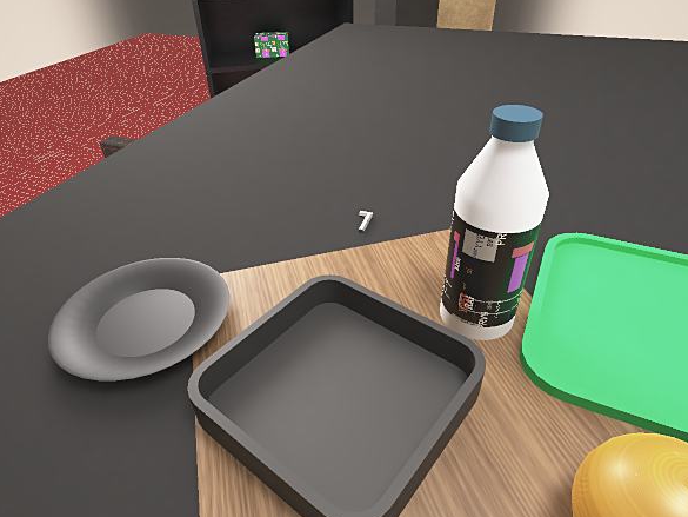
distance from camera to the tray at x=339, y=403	333 mm.
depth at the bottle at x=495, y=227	316 mm.
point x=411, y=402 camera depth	332 mm.
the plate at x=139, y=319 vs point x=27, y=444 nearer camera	Point x=27, y=444.
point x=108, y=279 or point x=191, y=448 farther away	Point x=108, y=279.
